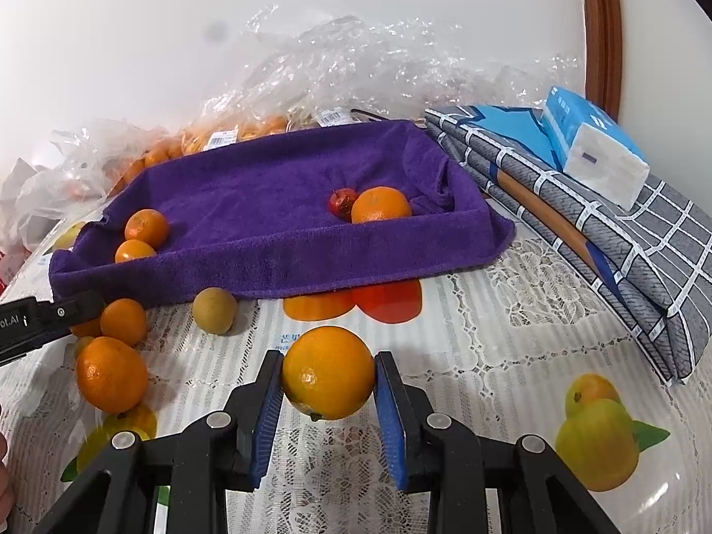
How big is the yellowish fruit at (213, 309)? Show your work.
Physical size: about 2.6 cm
Opposite edges: (206, 331), (221, 288)
Size in pixels = sqrt((221 - 206)^2 + (331 - 288)^2) = 46 px
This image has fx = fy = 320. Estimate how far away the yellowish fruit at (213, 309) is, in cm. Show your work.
Distance from the camera = focal length * physical size / size in pixels = 320 * 2.6 / 46 = 18.1 cm
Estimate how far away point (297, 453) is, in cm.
12.4
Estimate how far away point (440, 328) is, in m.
0.163
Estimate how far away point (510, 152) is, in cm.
20.5
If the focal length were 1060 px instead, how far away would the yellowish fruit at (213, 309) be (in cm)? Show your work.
Distance from the camera = focal length * physical size / size in pixels = 1060 * 2.6 / 46 = 59.9 cm
